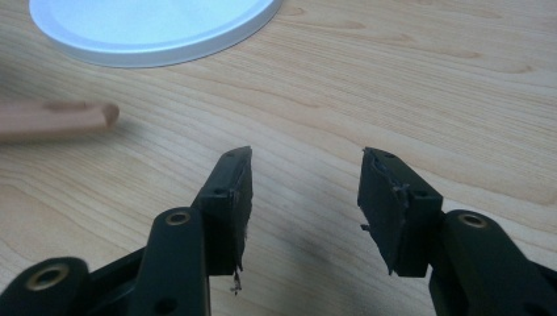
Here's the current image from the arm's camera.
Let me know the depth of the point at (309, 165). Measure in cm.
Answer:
around 15.4 centimeters
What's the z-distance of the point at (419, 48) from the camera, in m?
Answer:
around 0.207 meters
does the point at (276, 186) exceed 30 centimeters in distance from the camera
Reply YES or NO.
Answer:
NO
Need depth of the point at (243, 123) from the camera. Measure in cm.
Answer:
around 17.0 centimeters
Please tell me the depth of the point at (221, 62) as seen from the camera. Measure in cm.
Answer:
around 20.0 centimeters
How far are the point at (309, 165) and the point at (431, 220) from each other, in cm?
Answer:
around 8.6 centimeters
